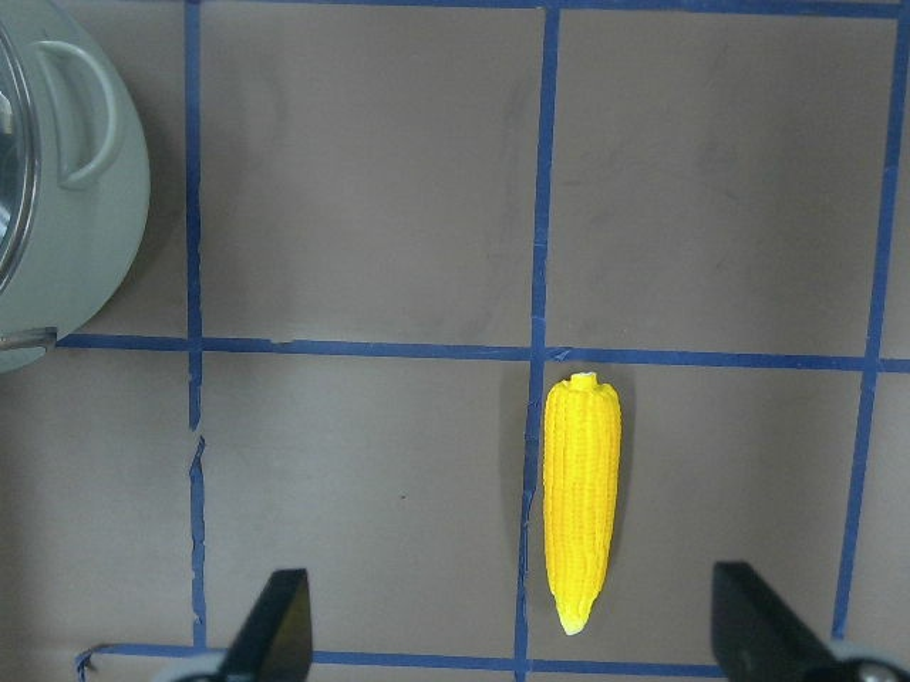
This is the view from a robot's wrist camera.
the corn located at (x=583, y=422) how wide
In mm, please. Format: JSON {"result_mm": 47}
